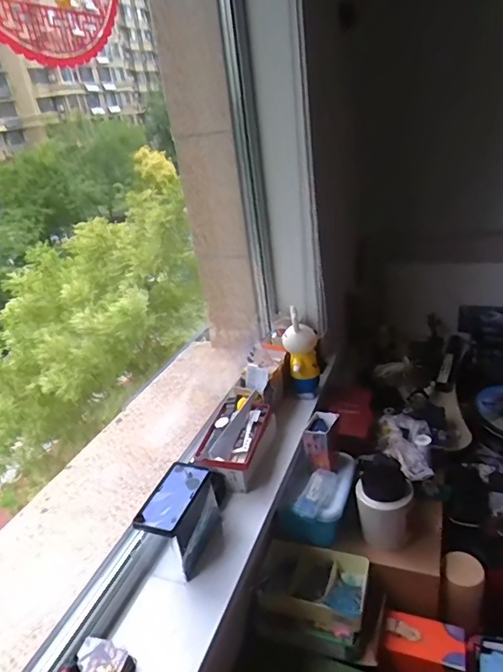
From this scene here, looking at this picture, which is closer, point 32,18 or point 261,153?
point 32,18

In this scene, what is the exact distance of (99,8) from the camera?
0.624 metres

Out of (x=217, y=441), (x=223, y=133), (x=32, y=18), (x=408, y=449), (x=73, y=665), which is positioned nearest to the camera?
(x=32, y=18)

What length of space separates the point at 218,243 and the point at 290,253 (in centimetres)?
20.3

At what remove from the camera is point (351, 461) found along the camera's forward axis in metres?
1.021

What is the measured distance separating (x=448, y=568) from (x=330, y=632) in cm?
25.4

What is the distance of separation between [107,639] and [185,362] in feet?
2.614

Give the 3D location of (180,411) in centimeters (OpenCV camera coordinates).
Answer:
(-17.0, 18.0, 113.3)

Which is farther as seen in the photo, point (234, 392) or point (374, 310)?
point (374, 310)

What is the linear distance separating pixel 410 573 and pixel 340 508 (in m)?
0.169

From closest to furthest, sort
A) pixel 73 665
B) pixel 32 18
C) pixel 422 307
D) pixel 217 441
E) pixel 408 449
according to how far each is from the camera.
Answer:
1. pixel 32 18
2. pixel 73 665
3. pixel 217 441
4. pixel 408 449
5. pixel 422 307

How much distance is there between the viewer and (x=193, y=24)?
104.3 centimetres

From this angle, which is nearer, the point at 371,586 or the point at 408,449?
the point at 371,586

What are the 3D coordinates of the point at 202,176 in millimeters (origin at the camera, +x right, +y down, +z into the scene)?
(-126, -405, 1210)

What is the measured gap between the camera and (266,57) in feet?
3.356

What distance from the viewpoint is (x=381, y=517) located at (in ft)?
2.950

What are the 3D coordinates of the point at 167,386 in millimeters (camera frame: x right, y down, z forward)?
(-226, 135, 1283)

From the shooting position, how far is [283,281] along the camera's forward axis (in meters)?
1.227

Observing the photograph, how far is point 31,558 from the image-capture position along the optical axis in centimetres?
80.7

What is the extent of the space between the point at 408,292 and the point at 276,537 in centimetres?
94.6

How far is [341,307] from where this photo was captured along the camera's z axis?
1.651 metres

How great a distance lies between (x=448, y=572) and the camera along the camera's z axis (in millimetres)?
888

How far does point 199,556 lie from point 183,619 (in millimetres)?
97
